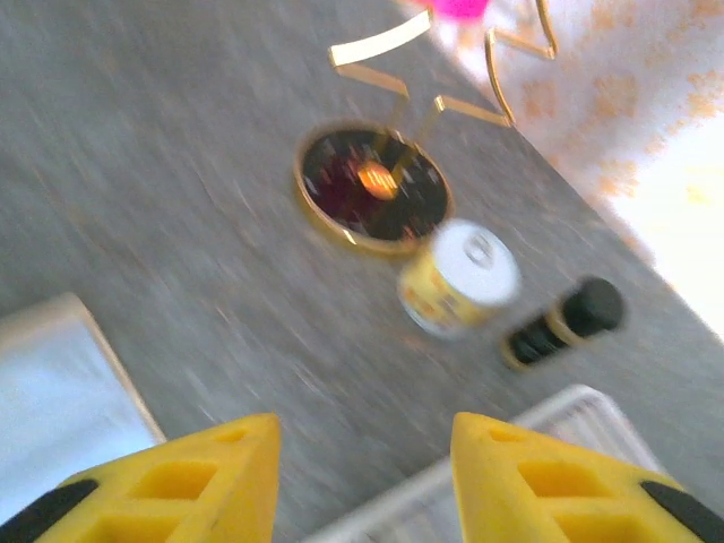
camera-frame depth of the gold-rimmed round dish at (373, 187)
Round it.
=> Its depth is about 41 cm.
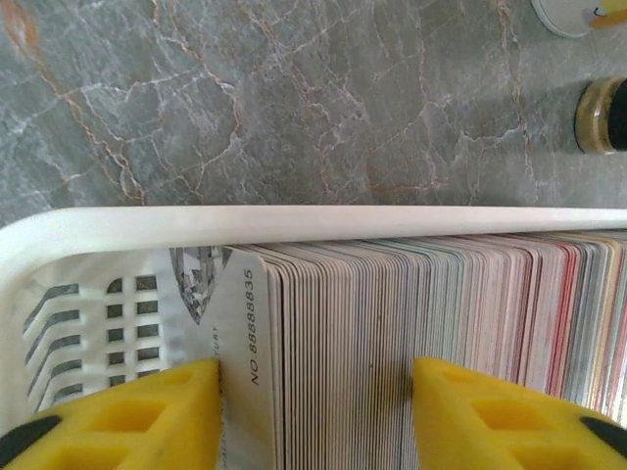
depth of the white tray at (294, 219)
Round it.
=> Its depth is about 9 cm.
